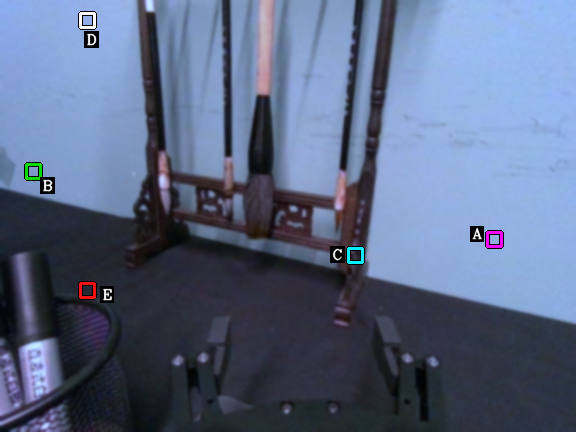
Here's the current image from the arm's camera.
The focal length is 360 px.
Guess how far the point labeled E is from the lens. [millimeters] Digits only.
365
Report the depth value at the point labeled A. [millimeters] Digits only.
344
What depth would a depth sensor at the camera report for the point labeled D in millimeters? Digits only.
479
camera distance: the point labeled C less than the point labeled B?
yep
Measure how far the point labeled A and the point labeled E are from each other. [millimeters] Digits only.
414
